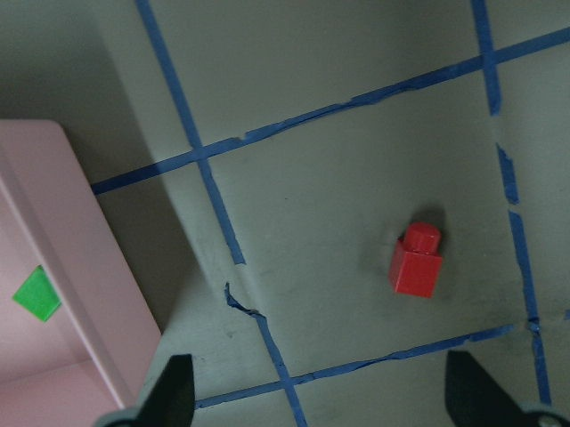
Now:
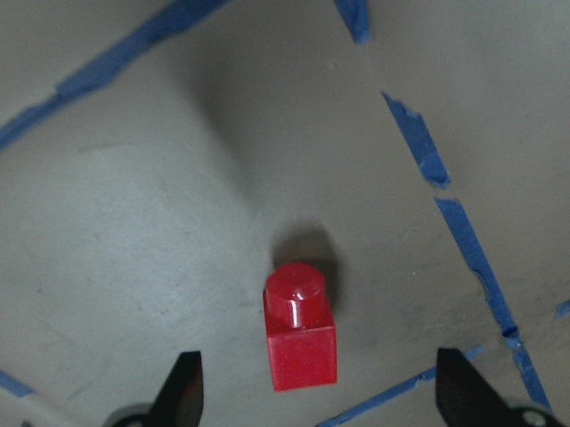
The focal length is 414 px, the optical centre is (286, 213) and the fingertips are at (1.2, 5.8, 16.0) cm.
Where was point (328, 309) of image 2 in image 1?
[437, 250]
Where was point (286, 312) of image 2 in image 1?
[416, 240]
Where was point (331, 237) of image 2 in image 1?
[446, 217]
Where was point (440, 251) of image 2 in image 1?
[503, 245]
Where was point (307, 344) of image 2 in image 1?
[424, 263]
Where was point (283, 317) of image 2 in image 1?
[413, 243]
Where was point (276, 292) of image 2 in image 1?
[414, 229]
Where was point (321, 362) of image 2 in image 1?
[427, 278]
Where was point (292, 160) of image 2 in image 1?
[440, 165]
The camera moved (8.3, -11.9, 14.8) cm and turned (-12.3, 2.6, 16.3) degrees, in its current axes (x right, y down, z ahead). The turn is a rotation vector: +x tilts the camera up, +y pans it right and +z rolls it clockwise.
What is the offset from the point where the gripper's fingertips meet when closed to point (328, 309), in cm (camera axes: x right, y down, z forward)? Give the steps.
In image 1: (437, 250)
Lens distortion: small
With the camera's turn undone = (437, 250) rotated by (12.3, -2.6, -16.3) degrees = (410, 121)
Parallax in y = 121 - 309 = -188 px
Pixels from centre = 121 - 213 = -92 px
Depth = (focal length × move down - pixels from centre × move ahead) / parallax = (414 × (-11.9) - (-92) × 14.8) / (-188) = (-4926.6 - (-1361.6)) / (-188) = -3565 / (-188) = 19.0 cm
Right of the camera = (x - centre x) × depth / focal length = (328 - 286) × 19.0 / 414 = 1.9 cm
Down from the camera = (y - centre y) × depth / focal length = (309 - 213) × 19.0 / 414 = 4.4 cm
Offset = (right, down, depth) - fingertips = (1.9, 4.4, 19.0) - (1.2, 5.8, 16.0) = (0.7, -1.4, 3.0) cm
Would the fingertips close on that exact spot? no
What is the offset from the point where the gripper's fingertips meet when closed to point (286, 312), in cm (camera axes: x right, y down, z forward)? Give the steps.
In image 1: (416, 240)
Lens distortion: small
With the camera's turn undone = (416, 240) rotated by (12.3, -2.6, -16.3) degrees = (388, 117)
Parallax in y = 117 - 312 = -195 px
Pixels from centre = 117 - 213 = -96 px
Depth = (focal length × move down - pixels from centre × move ahead) / parallax = (414 × (-11.9) - (-96) × 14.8) / (-195) = (-4926.6 - (-1420.8)) / (-195) = -3505.8 / (-195) = 18.0 cm
Right of the camera = (x - centre x) × depth / focal length = (286 - 286) × 18.0 / 414 = 0.0 cm
Down from the camera = (y - centre y) × depth / focal length = (312 - 213) × 18.0 / 414 = 4.3 cm
Offset = (right, down, depth) - fingertips = (0.0, 4.3, 18.0) - (1.2, 5.8, 16.0) = (-1.2, -1.5, 2.0) cm
Would the fingertips close on that exact spot? no
